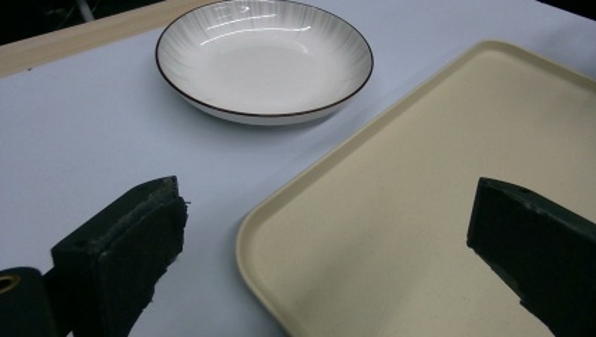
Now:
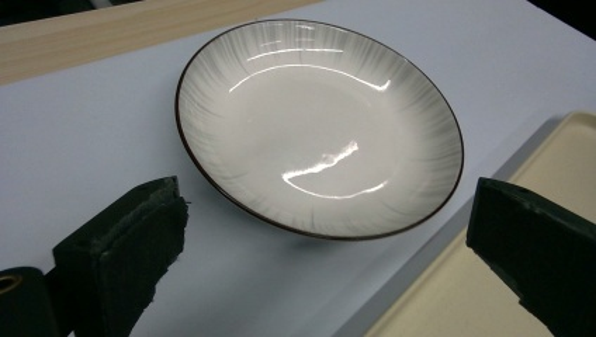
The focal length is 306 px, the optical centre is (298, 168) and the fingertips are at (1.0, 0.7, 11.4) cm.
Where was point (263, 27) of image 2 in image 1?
[218, 5]
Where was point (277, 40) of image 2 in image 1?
[230, 14]
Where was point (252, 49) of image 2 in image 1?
[212, 22]
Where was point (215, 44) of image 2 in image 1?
[183, 19]
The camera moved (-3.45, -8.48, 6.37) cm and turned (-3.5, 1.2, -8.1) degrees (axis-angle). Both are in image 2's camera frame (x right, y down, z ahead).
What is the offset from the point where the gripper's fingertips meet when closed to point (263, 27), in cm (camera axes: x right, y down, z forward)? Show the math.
In image 1: (218, 5)
Lens distortion: small
With the camera's turn undone = (218, 5) rotated by (3.5, -1.2, 8.1) degrees = (234, -31)
Disparity in y = -31 - 27 = -58 px
Pixels from centre = -31 - 168 = -199 px
Depth = (focal length × move down - pixels from centre × move ahead) / disparity = (306 × (-8.48) - (-199) × 6.37) / (-58) = (-2594.88 - (-1267.63)) / (-58) = -1327.25 / (-58) = 22.9 cm
Right of the camera = (x - centre x) × depth / focal length = (263 - 298) × 22.9 / 306 = -2.6 cm
Down from the camera = (y - centre y) × depth / focal length = (27 - 168) × 22.9 / 306 = -10.6 cm
Offset = (right, down, depth) - fingertips = (-2.6, -10.6, 22.9) - (1.0, 0.7, 11.4) = (-3.6, -11.3, 11.5) cm
Would the fingertips close on that exact spot? no
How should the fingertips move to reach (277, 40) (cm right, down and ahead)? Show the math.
In image 1: (230, 14)
Lens distortion: small
With the camera's turn undone = (230, 14) rotated by (3.5, -1.2, 8.1) degrees = (245, -20)
Disparity in y = -20 - 40 = -60 px
Pixels from centre = -20 - 168 = -188 px
Depth = (focal length × move down - pixels from centre × move ahead) / disparity = (306 × (-8.48) - (-188) × 6.37) / (-60) = (-2594.88 - (-1197.56)) / (-60) = -1397.32 / (-60) = 23.3 cm
Right of the camera = (x - centre x) × depth / focal length = (277 - 298) × 23.3 / 306 = -1.6 cm
Down from the camera = (y - centre y) × depth / focal length = (40 - 168) × 23.3 / 306 = -9.7 cm
Offset = (right, down, depth) - fingertips = (-1.6, -9.7, 23.3) - (1.0, 0.7, 11.4) = (-2.6, -10.4, 11.9) cm
Would the fingertips close on that exact spot? no
